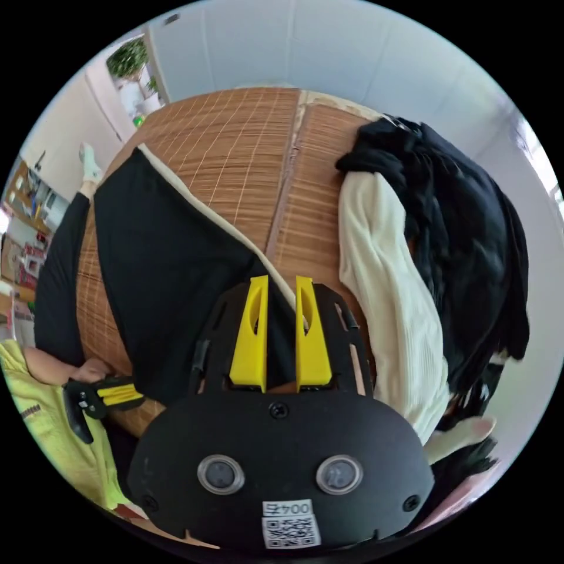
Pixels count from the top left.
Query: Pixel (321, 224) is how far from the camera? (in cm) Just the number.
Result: 29.1
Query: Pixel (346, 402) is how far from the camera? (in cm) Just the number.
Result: 4.6
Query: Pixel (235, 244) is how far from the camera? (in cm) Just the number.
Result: 26.6
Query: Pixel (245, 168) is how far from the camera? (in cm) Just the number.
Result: 30.7
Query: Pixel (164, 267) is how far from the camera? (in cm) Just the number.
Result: 25.9
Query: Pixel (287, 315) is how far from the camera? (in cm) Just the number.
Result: 24.0
